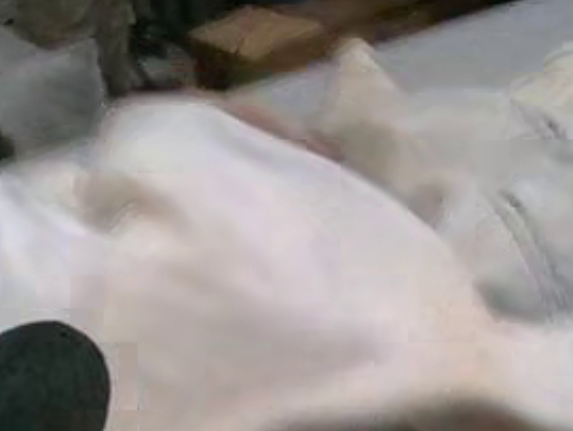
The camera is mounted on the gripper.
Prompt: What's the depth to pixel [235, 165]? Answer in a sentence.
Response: The image puts pixel [235, 165] at a depth of 0.270 m.

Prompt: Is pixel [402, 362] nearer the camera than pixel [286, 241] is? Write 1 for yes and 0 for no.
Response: 1

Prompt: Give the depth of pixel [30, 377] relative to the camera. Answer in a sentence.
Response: From the viewpoint of this photo, pixel [30, 377] is 0.081 m away.

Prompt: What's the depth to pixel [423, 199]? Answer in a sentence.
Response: Pixel [423, 199] is at a depth of 0.329 m.

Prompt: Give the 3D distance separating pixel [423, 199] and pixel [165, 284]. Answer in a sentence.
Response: The distance of pixel [423, 199] from pixel [165, 284] is about 0.156 m.

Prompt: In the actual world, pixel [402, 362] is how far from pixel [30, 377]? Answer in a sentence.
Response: Pixel [402, 362] and pixel [30, 377] are 0.115 m apart.

